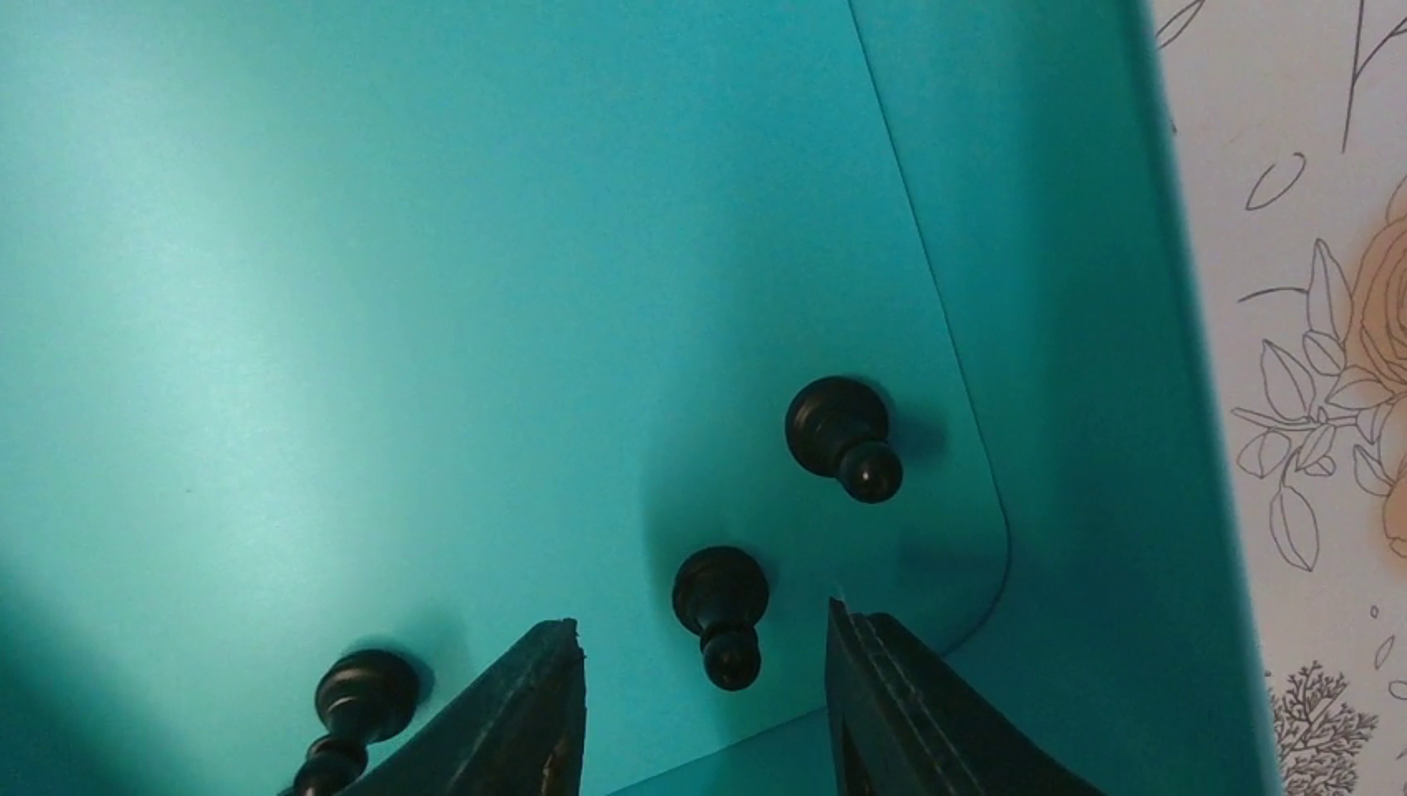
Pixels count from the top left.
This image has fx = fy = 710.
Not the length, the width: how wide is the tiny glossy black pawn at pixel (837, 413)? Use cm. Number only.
1.9
